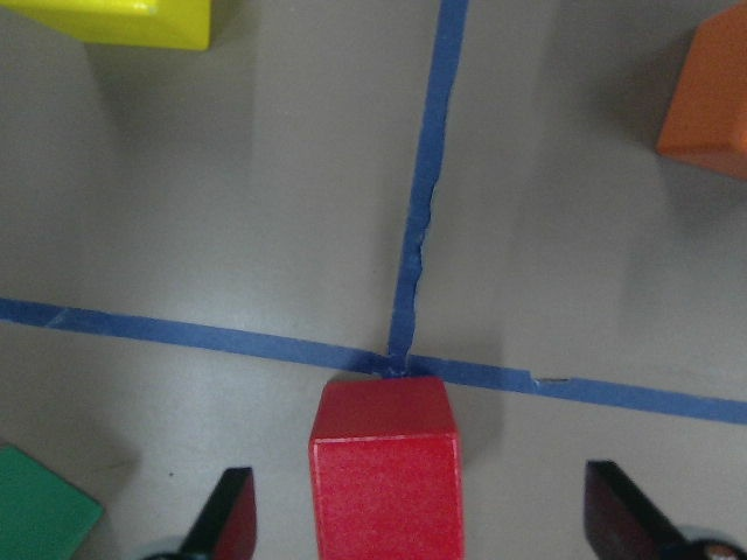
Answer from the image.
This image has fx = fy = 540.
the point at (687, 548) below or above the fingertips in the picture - Below.
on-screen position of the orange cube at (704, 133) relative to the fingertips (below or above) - Above.
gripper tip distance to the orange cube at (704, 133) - 5.6 in.
